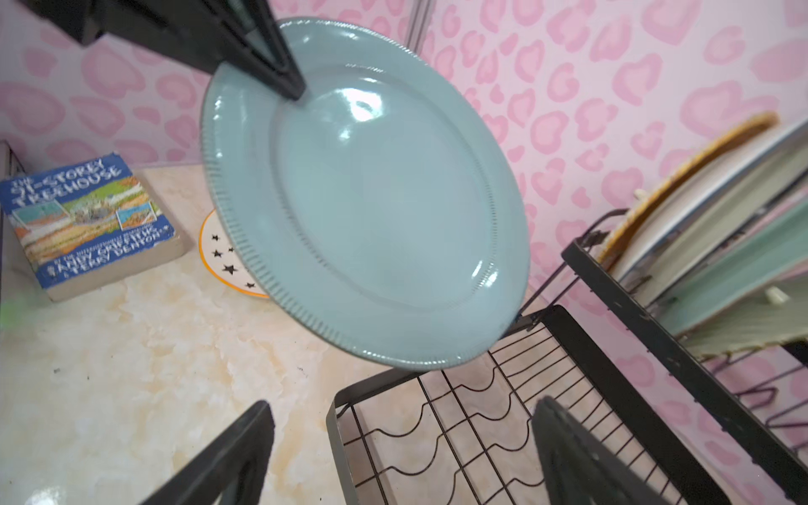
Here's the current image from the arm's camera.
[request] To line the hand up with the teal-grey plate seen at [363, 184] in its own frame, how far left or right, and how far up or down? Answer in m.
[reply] To center the teal-grey plate seen at [363, 184] on the tool axis, the gripper moves 0.021m to the left and 0.044m up.
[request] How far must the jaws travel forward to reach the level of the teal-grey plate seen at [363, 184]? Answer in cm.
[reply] Along where the gripper points, the separation between its tips and the teal-grey plate seen at [363, 184] is 11.3cm.
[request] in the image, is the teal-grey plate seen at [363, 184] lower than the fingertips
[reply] No.
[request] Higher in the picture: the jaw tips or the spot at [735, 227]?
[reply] The spot at [735, 227] is higher in the picture.
